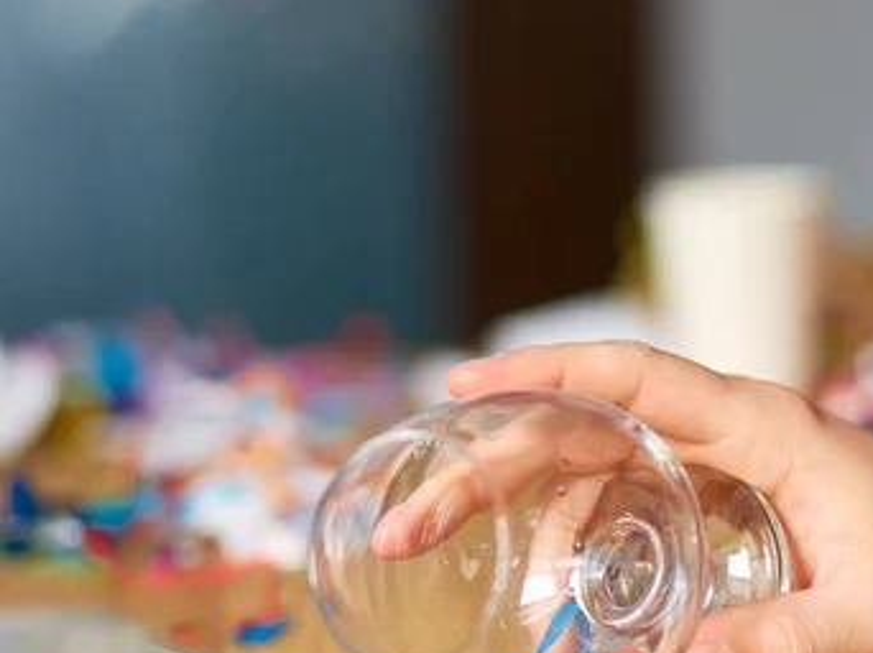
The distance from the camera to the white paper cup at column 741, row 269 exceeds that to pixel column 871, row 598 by 15.9 inches.
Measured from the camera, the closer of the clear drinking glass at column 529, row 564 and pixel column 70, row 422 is the clear drinking glass at column 529, row 564.
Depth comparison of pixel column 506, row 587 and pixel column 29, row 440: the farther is pixel column 29, row 440.
